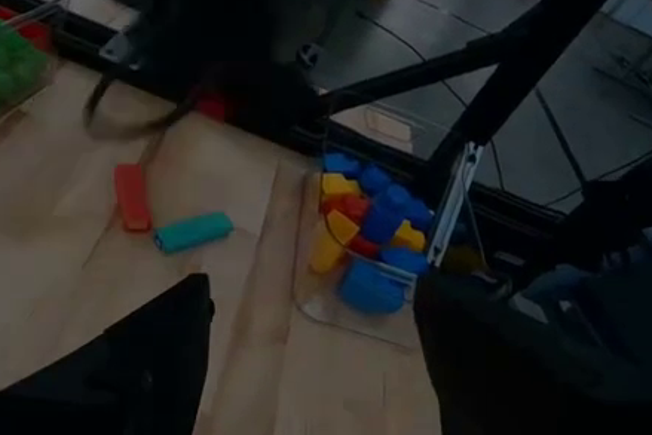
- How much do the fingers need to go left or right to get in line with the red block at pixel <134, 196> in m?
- Left by 0.145 m.
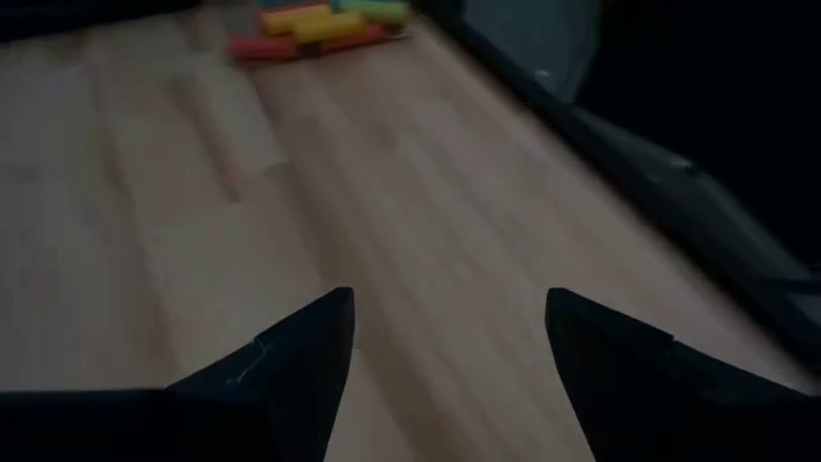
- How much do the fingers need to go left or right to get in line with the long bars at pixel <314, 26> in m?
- Left by 0.121 m.
